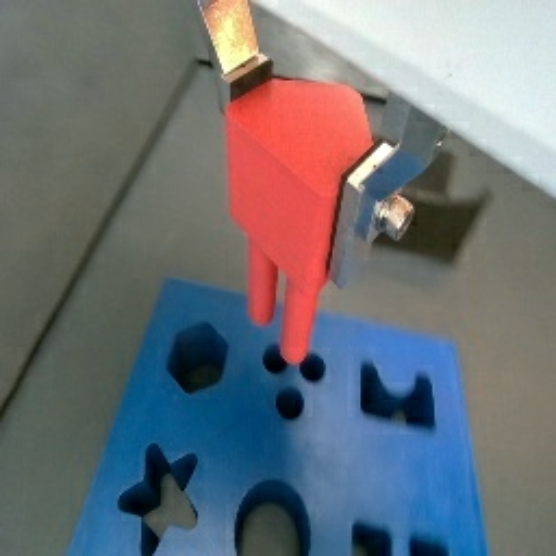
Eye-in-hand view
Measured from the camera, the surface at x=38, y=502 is 23.4 cm away.
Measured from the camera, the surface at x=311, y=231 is 12.4 cm away.
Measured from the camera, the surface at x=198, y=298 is 26.3 cm away.
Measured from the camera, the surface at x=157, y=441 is 21.0 cm away.
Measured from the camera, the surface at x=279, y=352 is 25.2 cm away.
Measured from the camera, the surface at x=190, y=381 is 27.8 cm away.
